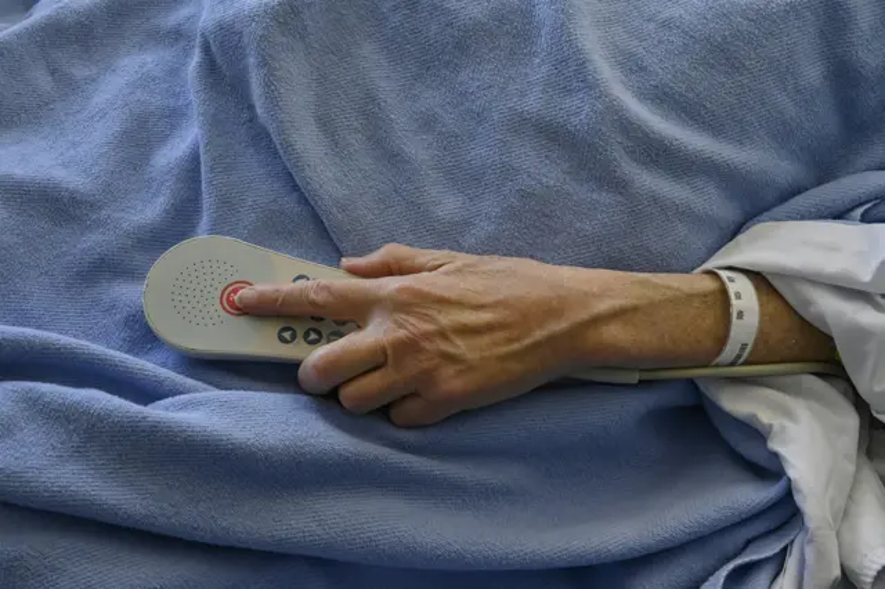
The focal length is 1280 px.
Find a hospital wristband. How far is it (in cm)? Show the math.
Pixel: (739, 318)
Endpoints: (737, 365), (740, 273)
Size in pixels = √((740 − 737)² + (365 − 273)²) = 92 px
Actual size ≈ 5.2 cm
Distance from the camera = focal length × actual size ÷ size in pixels = 1280 × 5.2 ÷ 92 = 72.3 cm
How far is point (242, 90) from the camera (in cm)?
73.5
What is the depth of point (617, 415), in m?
0.706
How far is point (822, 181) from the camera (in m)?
0.767
